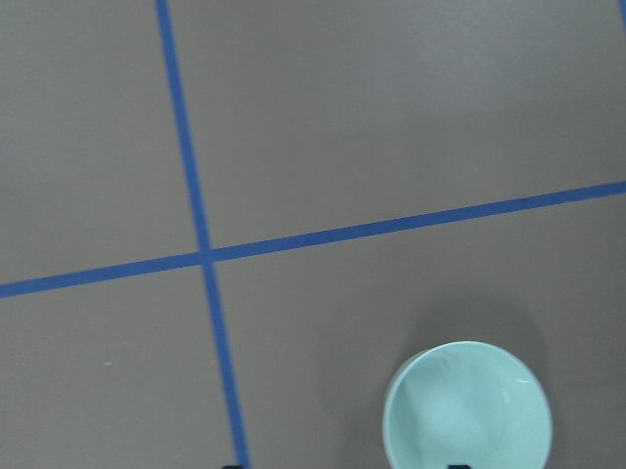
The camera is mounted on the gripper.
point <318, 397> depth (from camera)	35.5 cm
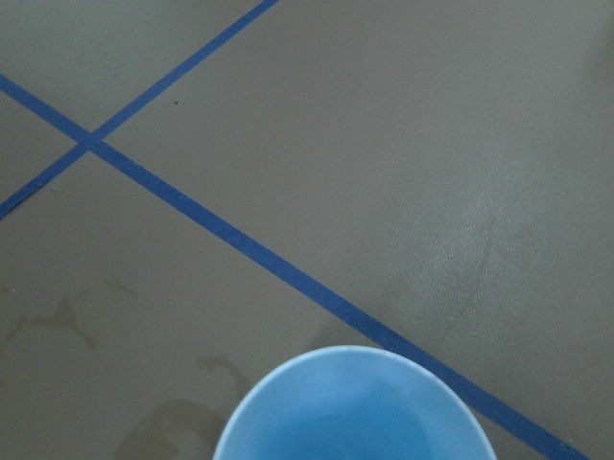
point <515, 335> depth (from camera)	21.5 cm
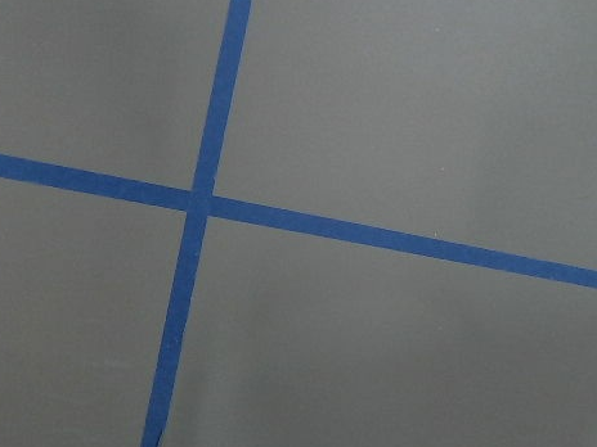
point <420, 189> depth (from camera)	30.9 cm
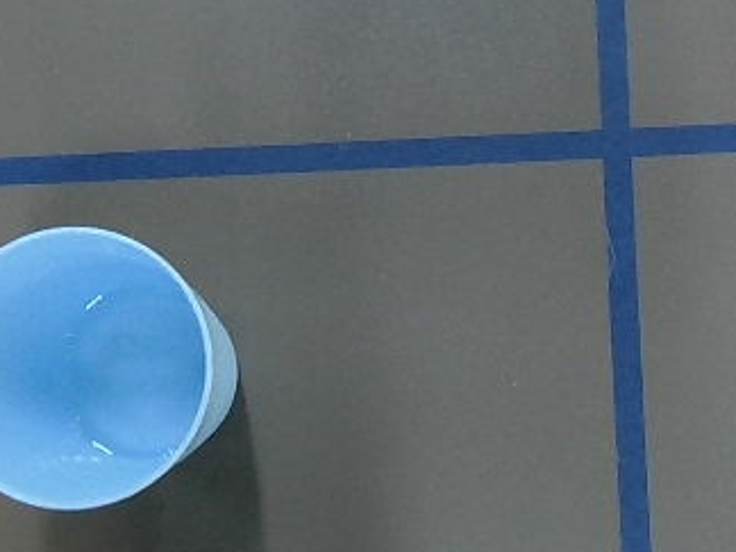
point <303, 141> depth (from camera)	37.0 cm
